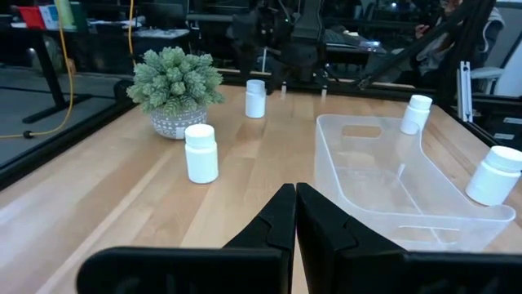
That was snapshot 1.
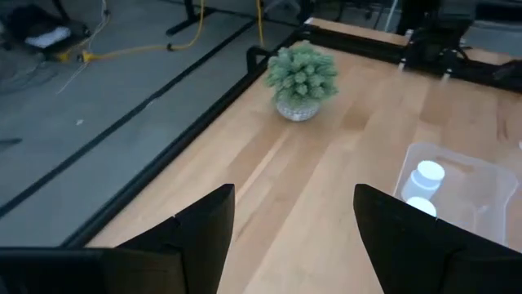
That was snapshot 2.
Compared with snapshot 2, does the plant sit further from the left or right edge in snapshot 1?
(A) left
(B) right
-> (B) right
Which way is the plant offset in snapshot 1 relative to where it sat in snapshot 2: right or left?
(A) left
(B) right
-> (A) left
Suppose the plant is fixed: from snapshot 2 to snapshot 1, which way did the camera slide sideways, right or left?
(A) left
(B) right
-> (B) right
